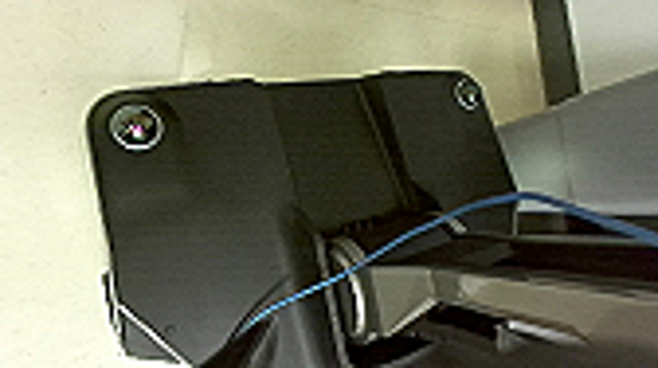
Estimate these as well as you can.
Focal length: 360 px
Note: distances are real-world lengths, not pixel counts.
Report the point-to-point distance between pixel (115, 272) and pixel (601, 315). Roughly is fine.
Roughly 42 cm in a straight line.
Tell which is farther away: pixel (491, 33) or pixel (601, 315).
Pixel (491, 33) is further away.
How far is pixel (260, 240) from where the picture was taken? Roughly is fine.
Somewhere near 43 cm.
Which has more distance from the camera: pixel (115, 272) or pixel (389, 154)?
The farther one is pixel (389, 154).
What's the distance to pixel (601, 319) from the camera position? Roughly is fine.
Around 19 cm.
